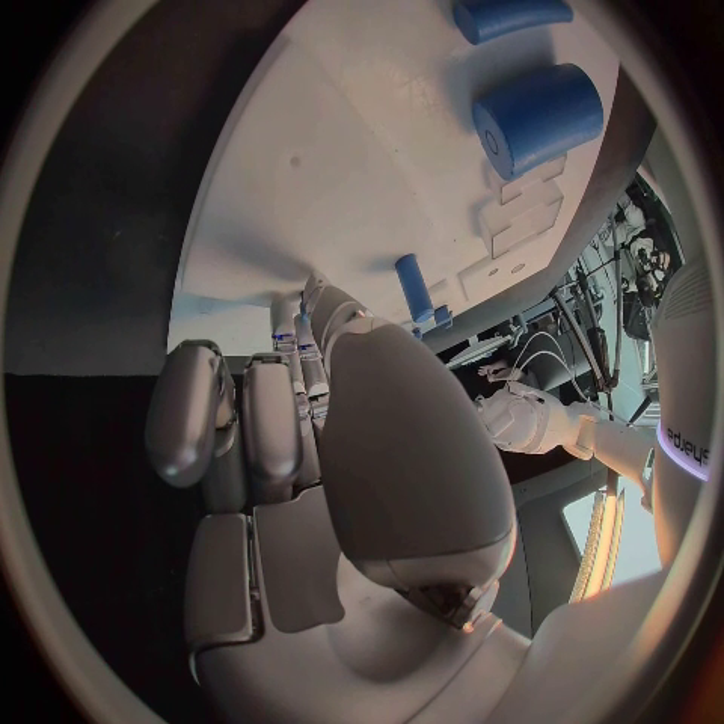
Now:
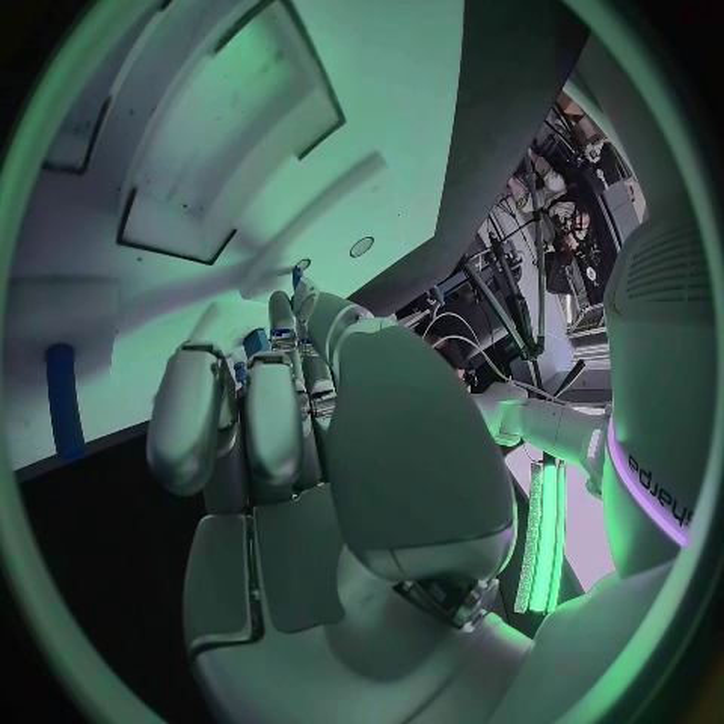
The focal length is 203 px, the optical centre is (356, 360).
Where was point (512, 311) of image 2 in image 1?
[592, 343]
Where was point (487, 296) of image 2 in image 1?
[572, 324]
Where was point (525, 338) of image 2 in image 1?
[603, 370]
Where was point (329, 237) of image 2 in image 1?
[510, 260]
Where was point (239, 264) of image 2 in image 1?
[473, 261]
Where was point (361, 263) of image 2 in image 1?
[507, 278]
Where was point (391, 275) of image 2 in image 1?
[511, 291]
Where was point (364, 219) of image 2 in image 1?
[525, 254]
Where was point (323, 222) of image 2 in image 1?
[513, 252]
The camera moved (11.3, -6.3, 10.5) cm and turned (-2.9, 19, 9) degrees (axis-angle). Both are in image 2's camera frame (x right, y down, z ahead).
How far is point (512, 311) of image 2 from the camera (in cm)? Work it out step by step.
Match in image 1: (592, 343)
Lens distortion: too large to triangulate
Estimated depth ≈ 60.0 cm
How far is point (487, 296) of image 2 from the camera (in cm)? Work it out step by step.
Match in image 1: (572, 324)
Lens distortion: too large to triangulate
Estimated depth ≈ 54.4 cm
